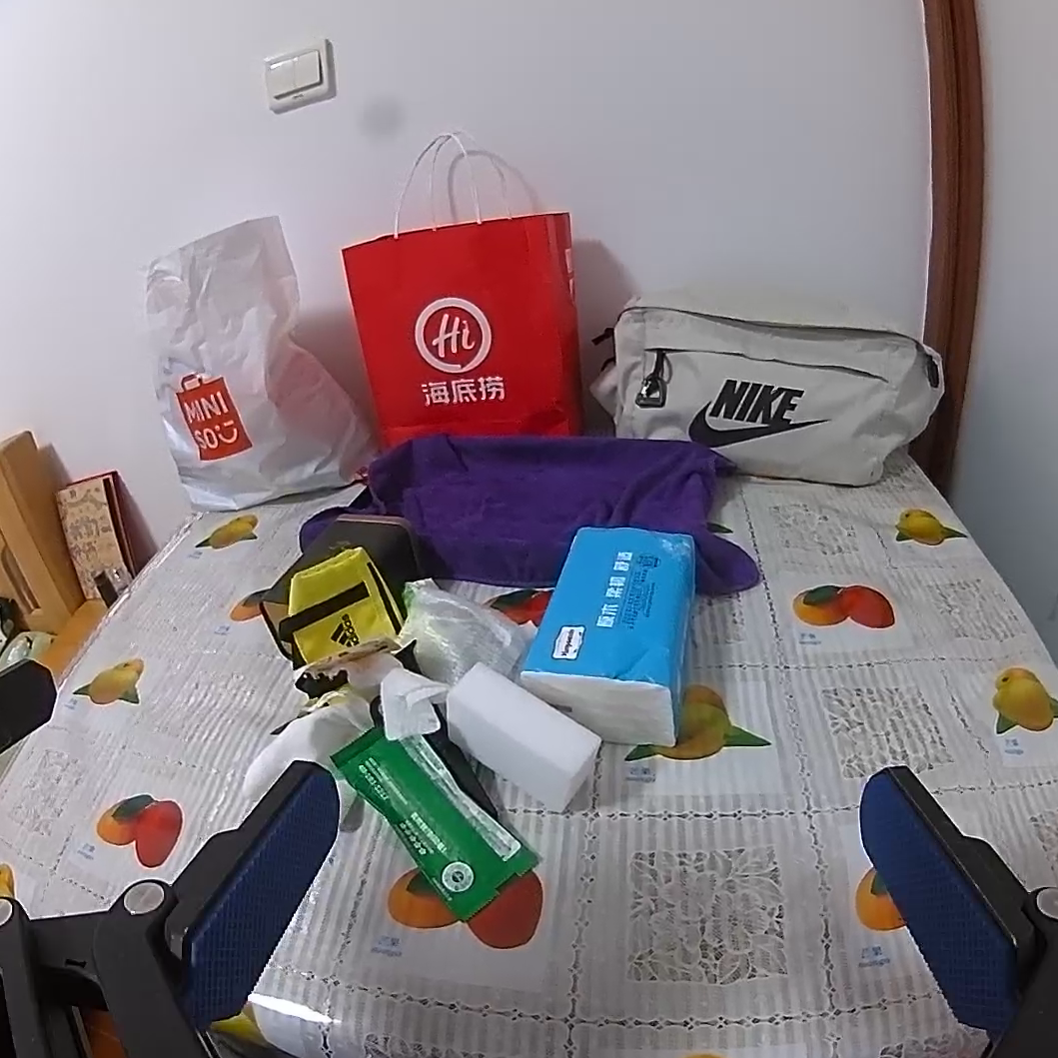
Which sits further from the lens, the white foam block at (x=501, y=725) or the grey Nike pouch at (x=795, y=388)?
The grey Nike pouch lies farther out.
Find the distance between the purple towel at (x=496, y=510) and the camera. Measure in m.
Its depth is about 0.591 m.
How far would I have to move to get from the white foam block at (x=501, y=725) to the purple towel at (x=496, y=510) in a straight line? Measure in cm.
roughly 32.4 cm
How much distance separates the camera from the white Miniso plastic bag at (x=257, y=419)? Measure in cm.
I'd estimate 56.1 cm.
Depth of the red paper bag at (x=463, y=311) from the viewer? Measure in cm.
The depth is 57.9 cm.
